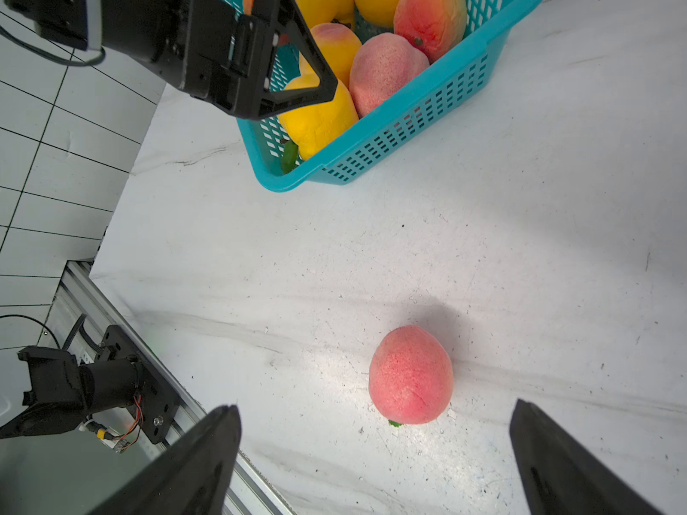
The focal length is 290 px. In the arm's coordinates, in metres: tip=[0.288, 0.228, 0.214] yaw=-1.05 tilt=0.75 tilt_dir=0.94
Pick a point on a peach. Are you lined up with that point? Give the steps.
Peach: pixel (410, 371)
Spot straight below the gripper: (439, 364)
Gap right in the picture ≈ -0.020 m
Gap up in the picture ≈ -0.003 m
Picture right, in the arm's axes = (cos(yaw), sin(yaw)) = (cos(-1.05), sin(-1.05)) = (0.498, -0.867)
Picture up, in the arm's axes = (-sin(yaw), cos(yaw)) = (0.867, 0.498)
Move = gap right × picture right + gap up × picture up = -0.020 × (0.498, -0.867) + (-0.003) × (0.867, 0.498) = (-0.013, 0.016) m
New position = tip + move = (0.288, 0.228) + (-0.013, 0.016) = (0.275, 0.244) m
Length of the move = √((-0.013)² + 0.016²) = 0.021 m
Lined up (within 0.02 m)? 0.021 ≥ 0.02, so no
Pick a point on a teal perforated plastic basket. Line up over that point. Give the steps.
Teal perforated plastic basket: pixel (470, 58)
Spot straight below the gripper: (439, 364)
Gap right in the picture ≈ 0.039 m
Gap up in the picture ≈ 0.198 m
Picture right, in the arm's axes = (cos(yaw), sin(yaw)) = (cos(-1.05), sin(-1.05)) = (0.498, -0.867)
Picture up, in the arm's axes = (-sin(yaw), cos(yaw)) = (0.867, 0.498)
Move = gap right × picture right + gap up × picture up = 0.039 × (0.498, -0.867) + 0.198 × (0.867, 0.498) = (0.191, 0.065) m
New position = tip + move = (0.288, 0.228) + (0.191, 0.065) = (0.479, 0.293) m
Length of the move = √(0.191² + 0.065²) = 0.202 m
Lined up before the move (within 0.02 m)? 0.202 ≥ 0.02, so no
